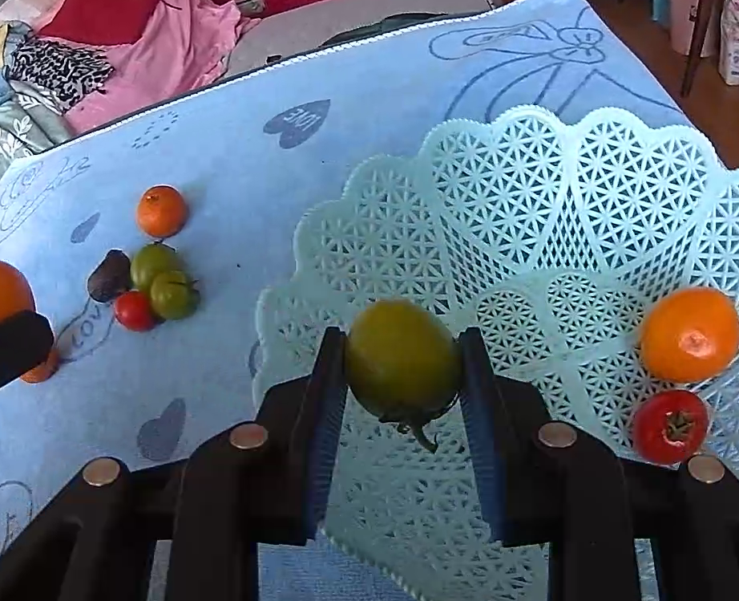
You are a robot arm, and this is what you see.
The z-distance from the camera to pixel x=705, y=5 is 1137 mm.
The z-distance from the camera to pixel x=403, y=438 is 177 mm.
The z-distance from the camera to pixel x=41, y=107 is 1011 mm.
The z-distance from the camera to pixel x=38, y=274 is 374 mm.
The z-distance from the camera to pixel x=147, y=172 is 433 mm.
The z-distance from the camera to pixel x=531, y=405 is 94 mm.
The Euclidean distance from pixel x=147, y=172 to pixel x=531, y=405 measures 442 mm.
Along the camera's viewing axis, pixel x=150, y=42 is 1456 mm out.
